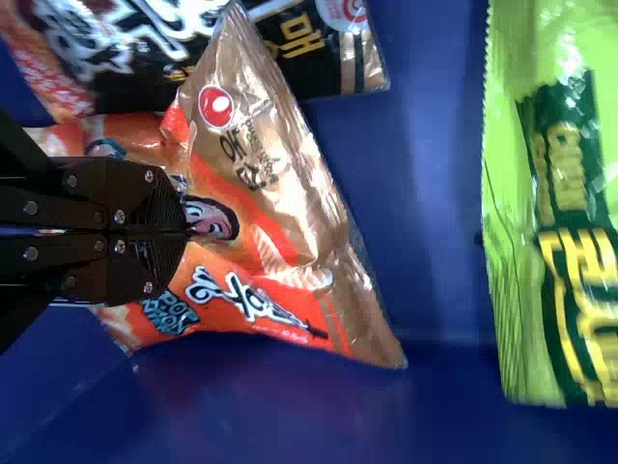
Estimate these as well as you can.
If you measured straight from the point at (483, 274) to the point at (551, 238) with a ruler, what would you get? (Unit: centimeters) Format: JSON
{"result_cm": 6.4}

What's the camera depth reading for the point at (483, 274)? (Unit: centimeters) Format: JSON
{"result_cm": 18.2}

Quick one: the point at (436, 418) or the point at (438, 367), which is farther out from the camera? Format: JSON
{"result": "point at (438, 367)"}

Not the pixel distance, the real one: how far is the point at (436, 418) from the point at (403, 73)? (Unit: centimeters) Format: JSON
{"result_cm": 14.6}

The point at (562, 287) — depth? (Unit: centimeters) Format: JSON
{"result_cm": 12.4}

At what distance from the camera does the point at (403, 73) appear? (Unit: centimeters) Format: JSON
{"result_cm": 16.1}

